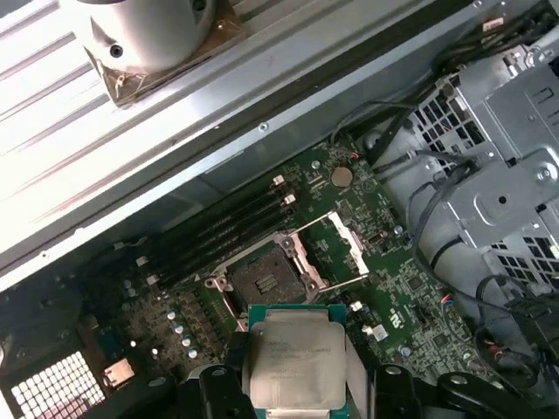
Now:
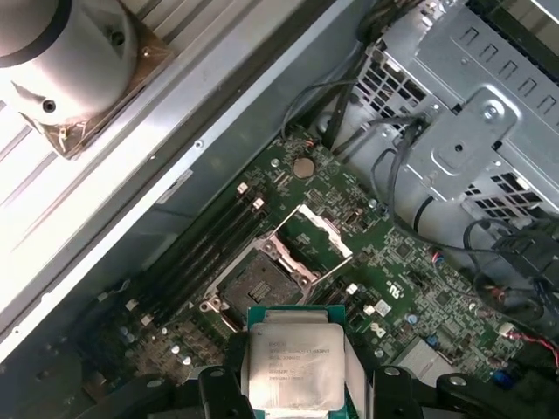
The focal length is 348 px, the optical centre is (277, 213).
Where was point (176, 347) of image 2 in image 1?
[172, 314]
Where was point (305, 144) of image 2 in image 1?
[349, 155]
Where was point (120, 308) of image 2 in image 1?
[129, 262]
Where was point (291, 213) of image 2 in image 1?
[320, 217]
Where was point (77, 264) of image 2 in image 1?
[117, 208]
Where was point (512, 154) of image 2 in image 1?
[553, 220]
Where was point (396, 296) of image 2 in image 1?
[395, 325]
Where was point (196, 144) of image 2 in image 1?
[261, 126]
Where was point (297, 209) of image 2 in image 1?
[327, 215]
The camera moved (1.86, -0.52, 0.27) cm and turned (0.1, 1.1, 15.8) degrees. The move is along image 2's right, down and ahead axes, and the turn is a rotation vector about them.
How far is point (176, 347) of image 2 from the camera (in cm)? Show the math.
Same point in image 1: (172, 314)
Lens distortion: small
With the camera's turn undone = (172, 314) rotated by (-0.1, -1.1, -15.8) degrees = (197, 341)
Shift in x = 197 − 176 = 21 px
Pixels from centre = 197 − 277 = -80 px
Depth = (focal length × move right − pixels from centre × move ahead) ÷ shift = (348 × 1.86 − (-80) × 0.27) ÷ 21 = (647.28 − (-21.6)) ÷ 21 = 668.88 ÷ 21 = 31.9 cm
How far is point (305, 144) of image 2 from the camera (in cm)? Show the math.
Same point in image 1: (349, 155)
Lens distortion: small
With the camera's turn undone = (349, 155) rotated by (-0.1, -1.1, -15.8) degrees = (324, 139)
Shift in x = 324 − 305 = 19 px
Pixels from centre = 324 − 277 = 47 px
Depth = (focal length × move right − pixels from centre × move ahead) ÷ shift = (348 × 1.86 − 47 × 0.27) ÷ 19 = (647.28 − 12.69) ÷ 19 = 634.59 ÷ 19 = 33.4 cm
